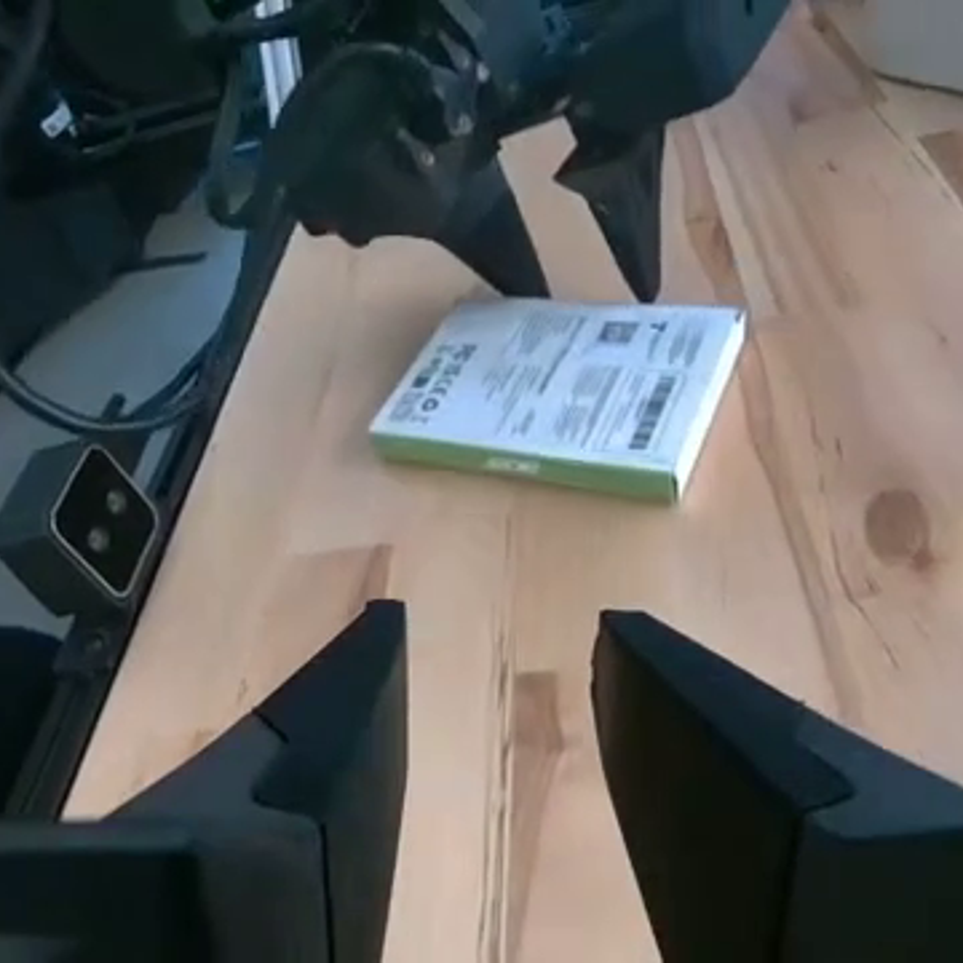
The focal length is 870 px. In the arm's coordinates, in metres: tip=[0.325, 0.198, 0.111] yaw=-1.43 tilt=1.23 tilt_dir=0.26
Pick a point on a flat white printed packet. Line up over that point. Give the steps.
Flat white printed packet: pixel (565, 394)
Going straight down, the gripper lands: below the image
Error right in the image ≈ 0.005 m
Error up in the image ≈ 0.184 m
Image right, in the arm's axes = (cos(yaw), sin(yaw)) = (cos(-1.43), sin(-1.43)) = (0.140, -0.990)
Image up, in the arm's axes = (-sin(yaw), cos(yaw)) = (0.990, 0.140)
Move = error right × image right + error up × image up = 0.005 × (0.140, -0.990) + 0.184 × (0.990, 0.140) = (0.183, 0.021) m
Target = tip + move = (0.325, 0.198) + (0.183, 0.021) = (0.508, 0.219) m
Distance to move = √(0.183² + 0.021²) = 0.184 m
Lined up to begin with (within 0.02 m)? 0.184 ≥ 0.02, so no
